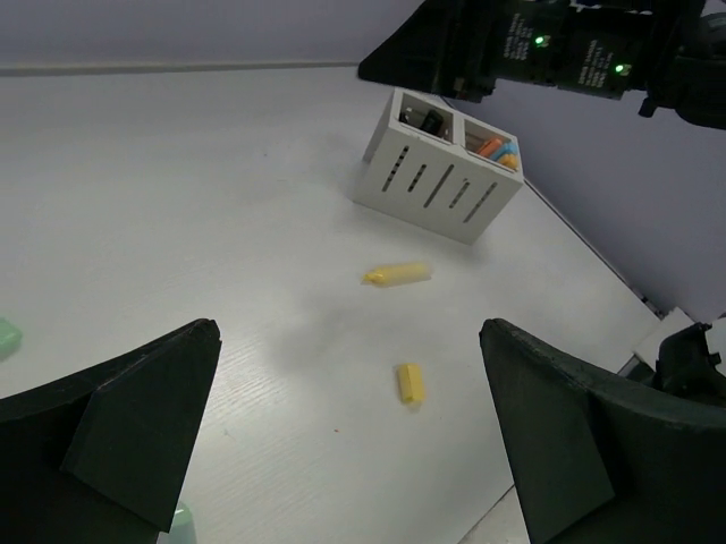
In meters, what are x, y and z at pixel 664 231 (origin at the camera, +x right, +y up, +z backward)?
(0.500, 0.078, -0.737)

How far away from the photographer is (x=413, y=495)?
1.332 ft

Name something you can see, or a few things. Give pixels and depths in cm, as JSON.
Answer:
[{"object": "yellow marker", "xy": [397, 274], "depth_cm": 54.5}, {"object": "white slotted box", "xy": [431, 187], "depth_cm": 57.5}, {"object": "cap", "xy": [411, 383], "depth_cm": 46.3}]

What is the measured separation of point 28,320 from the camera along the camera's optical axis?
0.370 m

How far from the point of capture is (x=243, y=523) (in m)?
0.343

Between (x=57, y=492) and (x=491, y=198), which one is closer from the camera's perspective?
(x=57, y=492)

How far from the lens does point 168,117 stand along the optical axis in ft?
1.885

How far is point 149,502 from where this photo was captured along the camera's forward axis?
104mm

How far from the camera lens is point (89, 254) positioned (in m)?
0.425

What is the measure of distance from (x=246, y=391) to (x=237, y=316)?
7.9cm

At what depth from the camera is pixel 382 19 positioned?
33.28 inches

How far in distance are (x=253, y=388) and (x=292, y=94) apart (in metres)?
0.499

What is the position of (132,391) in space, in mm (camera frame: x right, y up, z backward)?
(-52, -25, -97)

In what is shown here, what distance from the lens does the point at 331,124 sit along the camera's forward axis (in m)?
0.704

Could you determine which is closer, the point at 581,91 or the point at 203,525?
the point at 581,91

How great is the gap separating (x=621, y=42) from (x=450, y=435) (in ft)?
1.209

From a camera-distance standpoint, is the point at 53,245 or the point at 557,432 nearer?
the point at 557,432

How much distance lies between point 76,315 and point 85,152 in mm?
213
